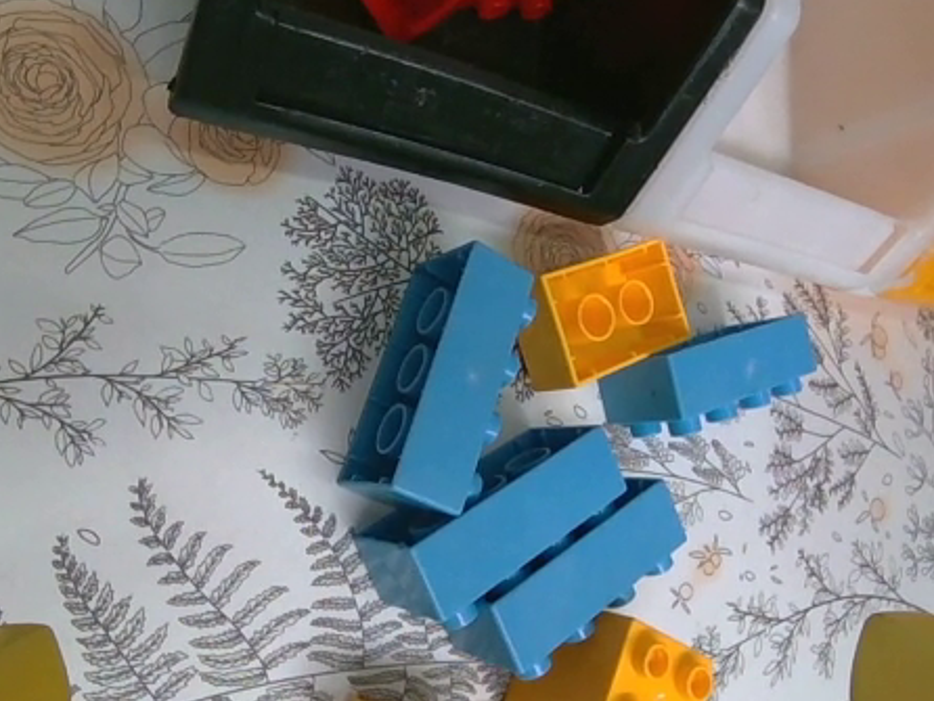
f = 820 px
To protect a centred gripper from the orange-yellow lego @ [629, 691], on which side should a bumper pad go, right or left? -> right
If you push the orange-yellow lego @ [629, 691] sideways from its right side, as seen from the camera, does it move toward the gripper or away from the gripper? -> toward the gripper
